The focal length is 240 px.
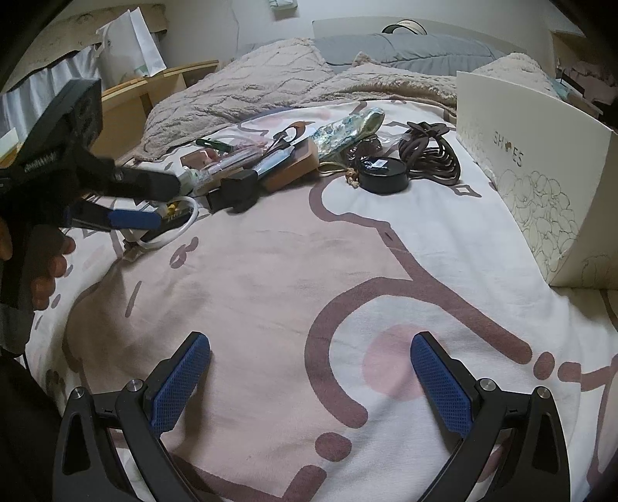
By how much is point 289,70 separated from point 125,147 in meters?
0.81

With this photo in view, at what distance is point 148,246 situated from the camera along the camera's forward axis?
0.671 feet

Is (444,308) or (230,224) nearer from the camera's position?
(444,308)

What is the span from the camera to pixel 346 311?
117 millimetres

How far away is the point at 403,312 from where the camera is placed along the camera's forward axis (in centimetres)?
11.0

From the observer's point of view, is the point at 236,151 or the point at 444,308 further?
the point at 236,151

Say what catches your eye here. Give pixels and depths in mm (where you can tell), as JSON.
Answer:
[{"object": "wooden shelf", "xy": [154, 88]}, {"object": "cream shoe box", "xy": [540, 166]}, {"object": "black round case", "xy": [382, 175], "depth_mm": 185}, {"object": "fluffy beige blanket", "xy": [270, 84], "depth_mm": 540}, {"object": "coiled dark cable", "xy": [430, 154]}]

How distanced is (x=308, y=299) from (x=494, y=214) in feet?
0.54

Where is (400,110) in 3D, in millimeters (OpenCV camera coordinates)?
(160, -279, 341)

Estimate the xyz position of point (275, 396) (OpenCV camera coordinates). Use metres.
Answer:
(-0.016, 0.057, 0.093)

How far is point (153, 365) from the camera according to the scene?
10.9cm

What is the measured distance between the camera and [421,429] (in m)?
0.07

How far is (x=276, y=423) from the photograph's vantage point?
0.08 metres

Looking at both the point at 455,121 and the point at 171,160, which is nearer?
the point at 455,121

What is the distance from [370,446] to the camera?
71 millimetres

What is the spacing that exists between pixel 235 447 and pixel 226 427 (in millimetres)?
11

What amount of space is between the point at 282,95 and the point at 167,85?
0.71 m

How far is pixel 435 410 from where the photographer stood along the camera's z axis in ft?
0.24
